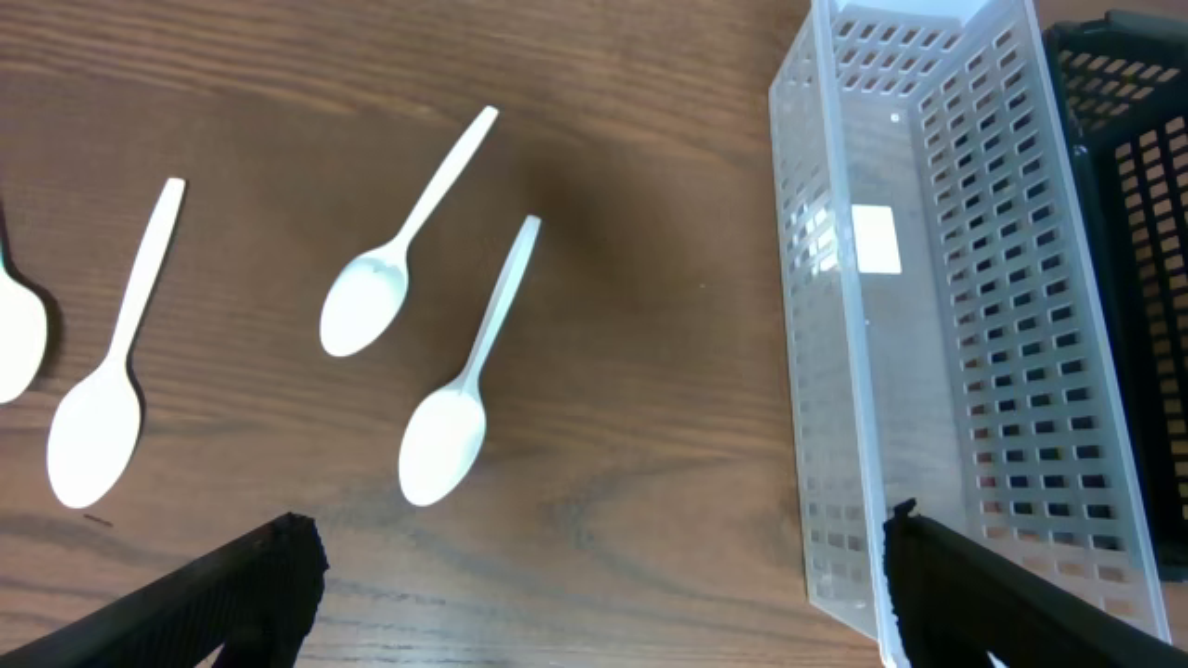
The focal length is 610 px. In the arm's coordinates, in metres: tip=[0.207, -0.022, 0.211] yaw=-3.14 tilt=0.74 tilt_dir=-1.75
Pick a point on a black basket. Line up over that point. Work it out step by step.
Black basket: pixel (1116, 56)
Going straight down, the gripper lands at: (524, 512)
Offset right in the image ≈ 0.333 m
Offset up in the image ≈ 0.264 m
Image right, in the arm's axes = (cos(yaw), sin(yaw)) = (cos(-3.14), sin(-3.14)) = (-1.000, -0.002)
Image up, in the arm's axes = (-sin(yaw), cos(yaw)) = (0.002, -1.000)
Move = offset right · image right + offset up · image up = 0.333 · (-1.000, -0.002) + 0.264 · (0.002, -1.000) = (-0.332, -0.265) m
Target = tip + move = (0.207, -0.022) + (-0.332, -0.265) = (-0.125, -0.287) m
Distance to move = √((-0.332)² + (-0.265)²) = 0.425 m
Lined up before the move (within 0.02 m)? 0.425 ≥ 0.02, so no
